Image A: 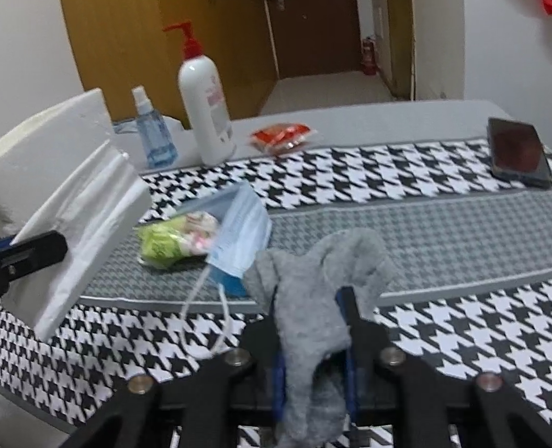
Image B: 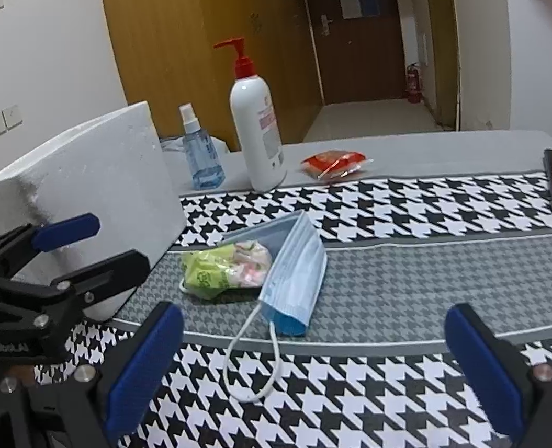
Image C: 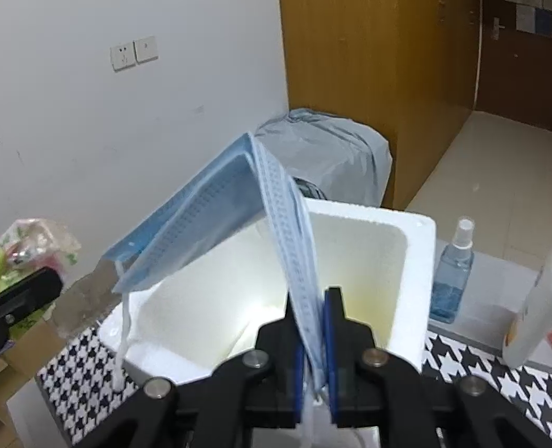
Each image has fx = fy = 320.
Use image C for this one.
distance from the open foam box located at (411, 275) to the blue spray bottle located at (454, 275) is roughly 14.4 cm
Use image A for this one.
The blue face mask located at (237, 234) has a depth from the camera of 25.4 cm.
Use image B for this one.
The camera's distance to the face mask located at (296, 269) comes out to 23.4 cm.
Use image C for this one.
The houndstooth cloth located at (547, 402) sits 19.6 cm from the camera.
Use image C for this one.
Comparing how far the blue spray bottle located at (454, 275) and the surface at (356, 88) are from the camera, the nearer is the blue spray bottle located at (454, 275).
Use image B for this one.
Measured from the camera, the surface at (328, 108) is 359.2 cm away.
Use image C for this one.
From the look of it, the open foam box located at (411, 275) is 17.7 cm from the camera.
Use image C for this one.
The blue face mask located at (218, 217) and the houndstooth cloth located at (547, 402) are 35.2 cm apart.
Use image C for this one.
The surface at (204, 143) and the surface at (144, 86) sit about 36.7 cm from each other.
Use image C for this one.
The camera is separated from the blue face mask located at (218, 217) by 13.3 cm.
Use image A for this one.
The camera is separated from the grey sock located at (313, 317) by 8.4 cm.
